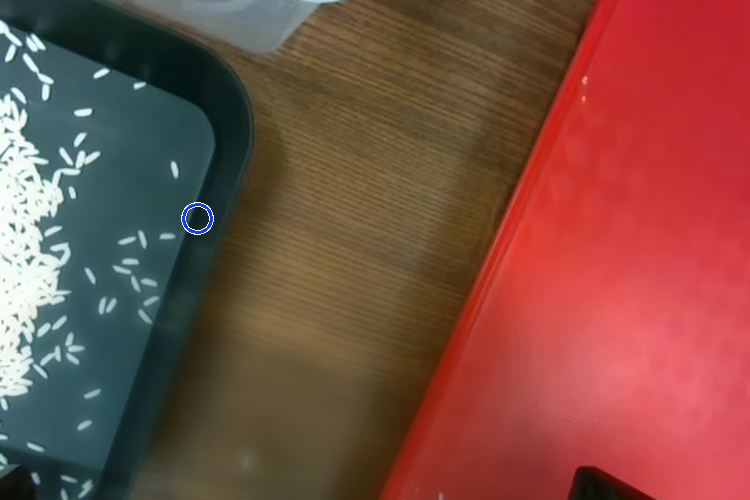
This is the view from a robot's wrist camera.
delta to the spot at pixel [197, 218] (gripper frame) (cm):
left by 4.1 / up by 1.1 / forward by 12.6
